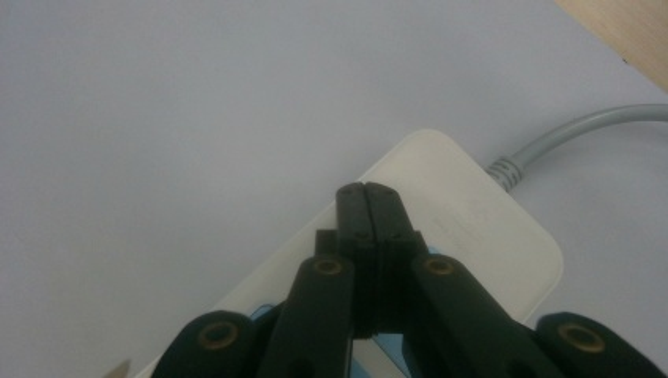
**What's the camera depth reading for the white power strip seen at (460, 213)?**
approx. 11.8 centimetres

